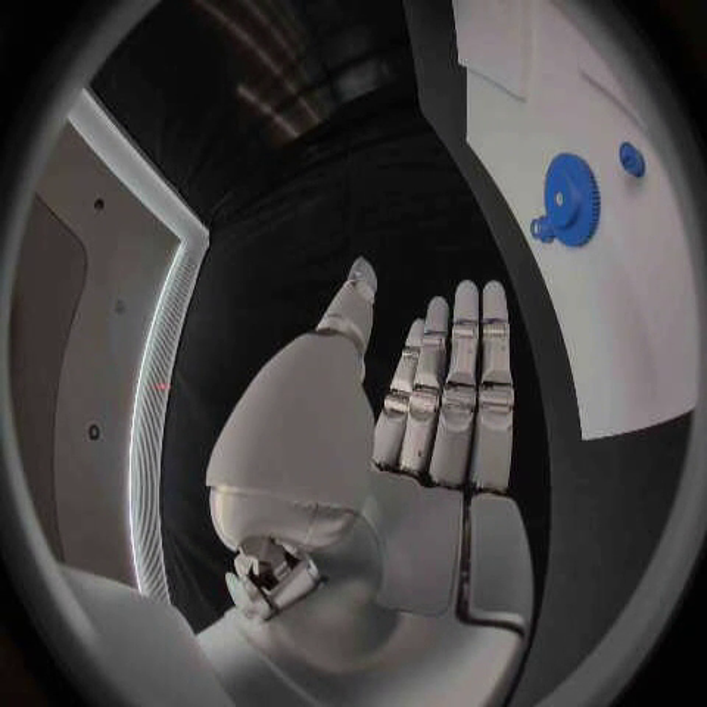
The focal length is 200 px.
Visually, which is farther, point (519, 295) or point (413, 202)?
point (413, 202)

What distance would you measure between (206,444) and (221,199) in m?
1.384

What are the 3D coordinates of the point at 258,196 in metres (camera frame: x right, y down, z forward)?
(-0.716, -0.937, 1.214)

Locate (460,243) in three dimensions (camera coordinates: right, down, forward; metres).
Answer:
(0.403, -0.339, 0.661)

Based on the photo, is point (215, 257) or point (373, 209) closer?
point (373, 209)

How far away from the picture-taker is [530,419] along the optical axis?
0.385m

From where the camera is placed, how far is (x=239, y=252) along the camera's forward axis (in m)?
1.106

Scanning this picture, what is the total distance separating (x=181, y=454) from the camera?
32.60 inches

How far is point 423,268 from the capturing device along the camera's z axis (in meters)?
0.683

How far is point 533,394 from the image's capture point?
1.303 ft

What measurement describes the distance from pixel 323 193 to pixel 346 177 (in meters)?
0.151

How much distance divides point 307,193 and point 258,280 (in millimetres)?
509

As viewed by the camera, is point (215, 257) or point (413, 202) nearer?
point (413, 202)

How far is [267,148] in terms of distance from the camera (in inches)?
37.30

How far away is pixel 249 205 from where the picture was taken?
4.103ft

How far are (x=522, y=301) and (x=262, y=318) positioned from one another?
0.930 metres

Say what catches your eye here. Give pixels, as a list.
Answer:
- blue gear (572,196)

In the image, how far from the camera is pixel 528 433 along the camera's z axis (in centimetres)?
37.8
